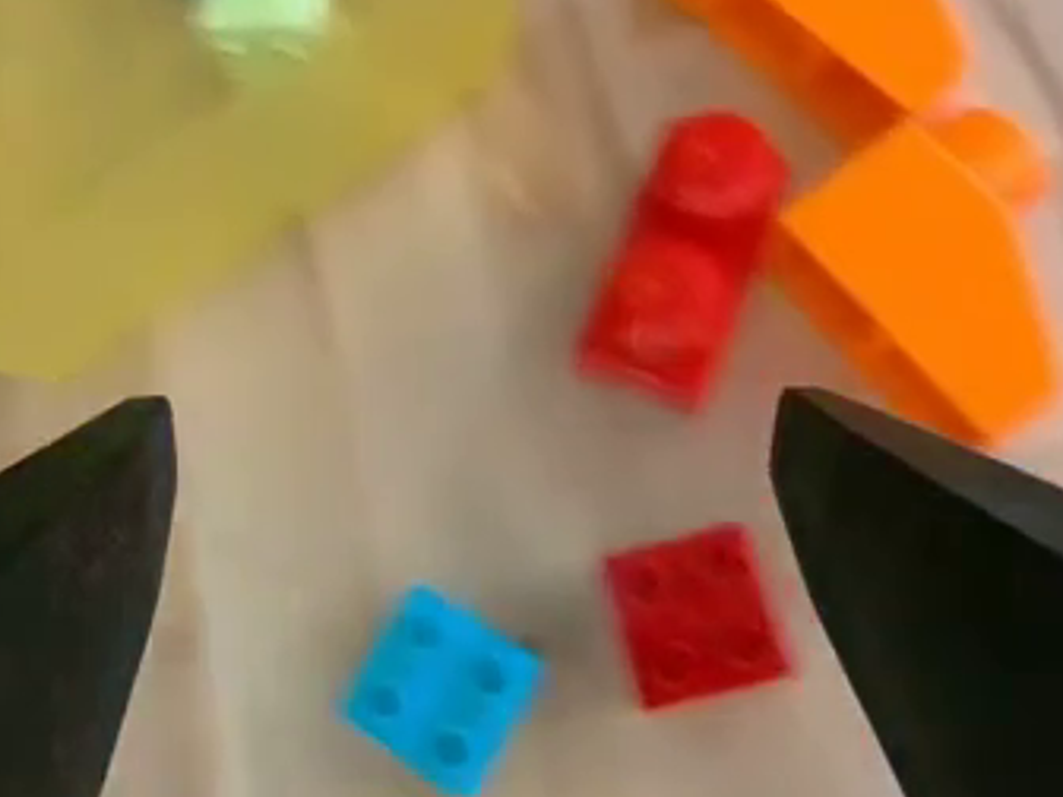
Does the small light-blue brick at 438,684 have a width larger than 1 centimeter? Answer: yes
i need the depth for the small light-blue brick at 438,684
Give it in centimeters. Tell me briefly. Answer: Looks like 21.3 centimeters.
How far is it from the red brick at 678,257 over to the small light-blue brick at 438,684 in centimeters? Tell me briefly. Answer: Estimated: 10.2 centimeters.
